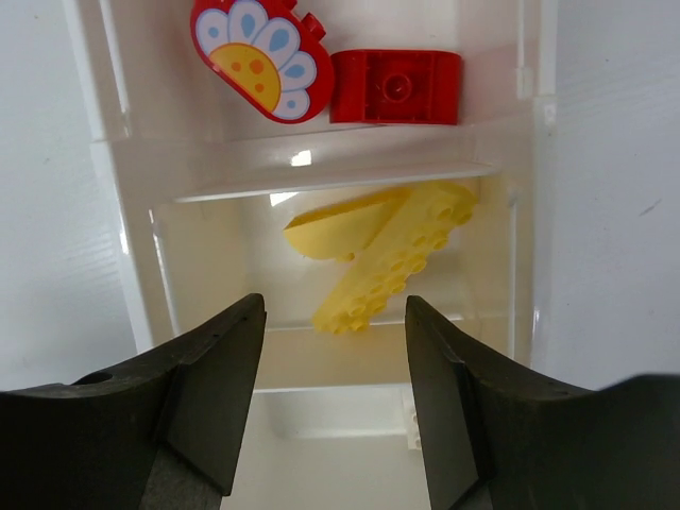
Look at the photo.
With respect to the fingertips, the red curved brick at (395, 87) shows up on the right side of the frame.
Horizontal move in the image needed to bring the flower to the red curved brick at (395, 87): right.
